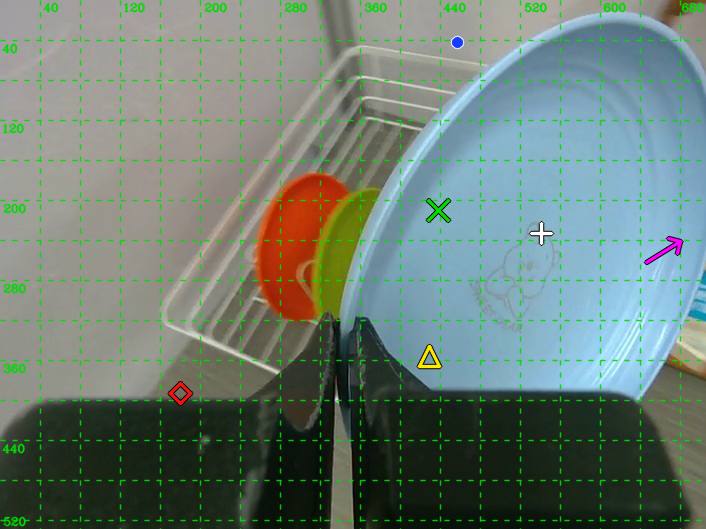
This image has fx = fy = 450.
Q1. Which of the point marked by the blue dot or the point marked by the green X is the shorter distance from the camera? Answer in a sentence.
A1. In the comparison between the point marked by the blue dot and the point marked by the green X, the closer to the camera is the point marked by the green X.

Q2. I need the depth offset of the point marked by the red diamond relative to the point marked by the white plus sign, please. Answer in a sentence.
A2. Seen from the camera, the point marked by the red diamond lies further off than the point marked by the white plus sign by about 28.7 centimeters.

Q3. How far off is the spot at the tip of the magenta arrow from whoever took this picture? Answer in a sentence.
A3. The spot at the tip of the magenta arrow sits 21.2 centimeters from the camera.

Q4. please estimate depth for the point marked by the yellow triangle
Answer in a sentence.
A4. Measured from the camera, the point marked by the yellow triangle is 17.7 centimeters away.

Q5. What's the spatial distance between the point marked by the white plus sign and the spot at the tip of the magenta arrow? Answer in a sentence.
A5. As the crow flies, the point marked by the white plus sign to the spot at the tip of the magenta arrow is 8.0 centimeters.

